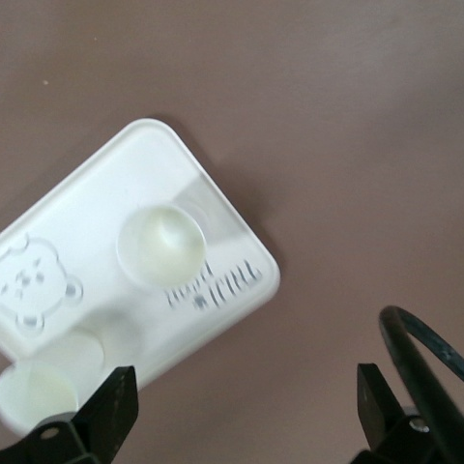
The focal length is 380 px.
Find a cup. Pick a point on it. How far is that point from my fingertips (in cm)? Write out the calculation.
Where the fingertips would meet: pixel (246, 369), depth ≈ 16.4 cm
Cup: pixel (162, 244), depth ≈ 39.6 cm
Forward = object depth - fingertip depth = 39.6 - 16.4 = 23.2 cm
Right of the fingertips ≈ -10.4 cm
Down from the fingertips ≈ -4.9 cm
Distance = sqrt(forward^2 + right^2 + down^2) = sqrt(23.2^2 + (-10.4)^2 + (-4.9)^2) = 25.9 cm
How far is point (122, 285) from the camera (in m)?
0.412
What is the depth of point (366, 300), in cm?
41.2
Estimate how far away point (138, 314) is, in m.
0.420
